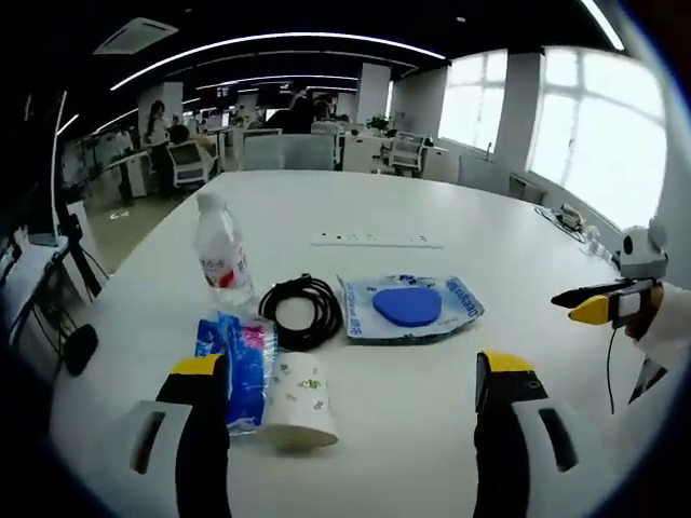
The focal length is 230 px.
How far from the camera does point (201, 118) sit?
2457 mm

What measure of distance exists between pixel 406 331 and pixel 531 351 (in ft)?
0.745

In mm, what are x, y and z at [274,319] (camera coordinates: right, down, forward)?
(-100, 81, 276)

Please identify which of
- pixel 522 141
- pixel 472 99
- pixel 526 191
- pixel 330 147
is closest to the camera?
pixel 330 147

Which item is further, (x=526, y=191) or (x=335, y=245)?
(x=526, y=191)

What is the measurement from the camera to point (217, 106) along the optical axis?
244.3 centimetres

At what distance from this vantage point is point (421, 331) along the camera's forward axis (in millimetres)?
284

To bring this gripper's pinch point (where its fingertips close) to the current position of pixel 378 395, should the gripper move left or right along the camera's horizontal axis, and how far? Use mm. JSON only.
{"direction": "right", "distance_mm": 31}

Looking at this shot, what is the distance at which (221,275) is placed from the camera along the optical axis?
0.225 meters

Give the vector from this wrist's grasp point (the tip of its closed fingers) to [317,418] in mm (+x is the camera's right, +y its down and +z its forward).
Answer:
(-23, 69, 13)

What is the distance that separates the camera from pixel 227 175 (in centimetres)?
84.0

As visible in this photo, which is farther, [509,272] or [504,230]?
[504,230]

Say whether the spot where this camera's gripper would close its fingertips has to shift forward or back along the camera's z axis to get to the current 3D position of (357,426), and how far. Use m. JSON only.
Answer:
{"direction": "forward", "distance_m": 0.060}

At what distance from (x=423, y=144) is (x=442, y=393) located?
3.363 m

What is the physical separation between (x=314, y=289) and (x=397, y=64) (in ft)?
20.498

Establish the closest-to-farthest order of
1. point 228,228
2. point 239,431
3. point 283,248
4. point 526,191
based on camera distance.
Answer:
point 239,431, point 228,228, point 283,248, point 526,191

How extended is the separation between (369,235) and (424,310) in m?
0.236

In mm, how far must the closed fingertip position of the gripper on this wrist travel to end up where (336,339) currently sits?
161

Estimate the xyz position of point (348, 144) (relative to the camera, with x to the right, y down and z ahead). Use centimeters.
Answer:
(-5.6, -150.9, 278.7)

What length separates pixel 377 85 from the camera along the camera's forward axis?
450.5 cm

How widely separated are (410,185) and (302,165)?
19.99 inches

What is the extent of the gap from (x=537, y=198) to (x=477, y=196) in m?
1.604

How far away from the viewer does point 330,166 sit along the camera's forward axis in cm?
104.3

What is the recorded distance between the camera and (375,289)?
0.346 metres

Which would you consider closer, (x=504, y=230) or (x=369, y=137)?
(x=504, y=230)

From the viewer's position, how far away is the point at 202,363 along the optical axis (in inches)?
3.10

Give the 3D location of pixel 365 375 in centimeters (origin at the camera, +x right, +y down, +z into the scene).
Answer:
(1.5, 13.5, 23.7)
